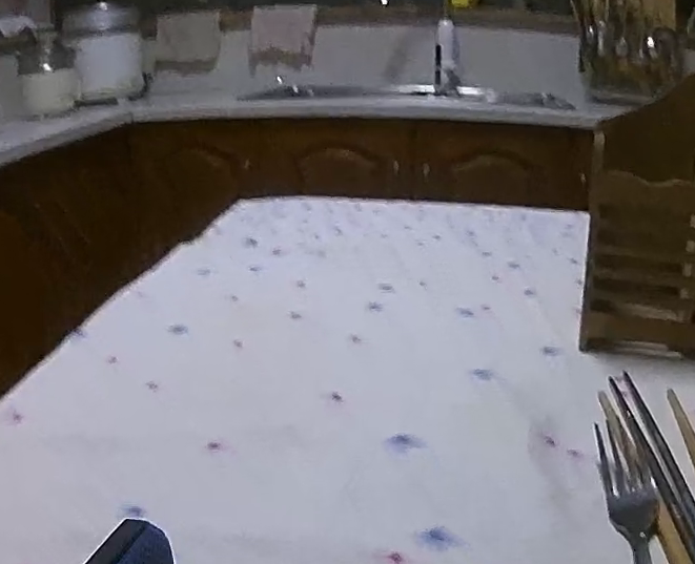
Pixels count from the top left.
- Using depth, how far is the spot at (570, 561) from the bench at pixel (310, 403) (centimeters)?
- around 16.4 cm
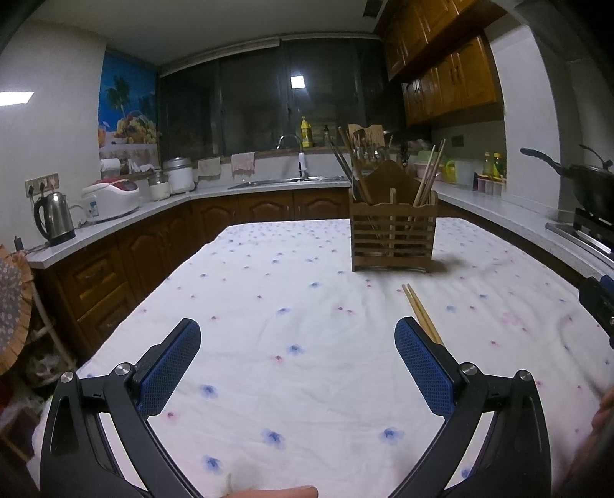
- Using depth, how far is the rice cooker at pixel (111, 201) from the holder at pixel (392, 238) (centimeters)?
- around 122.0 cm
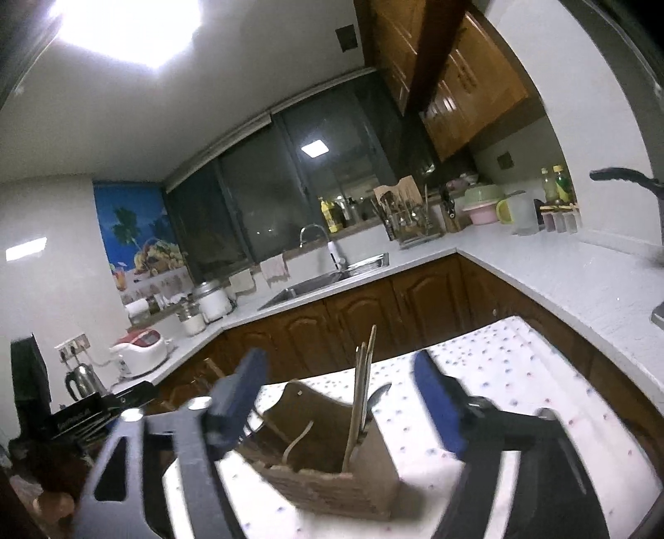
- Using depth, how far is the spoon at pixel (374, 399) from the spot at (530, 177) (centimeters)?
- around 137.7 cm
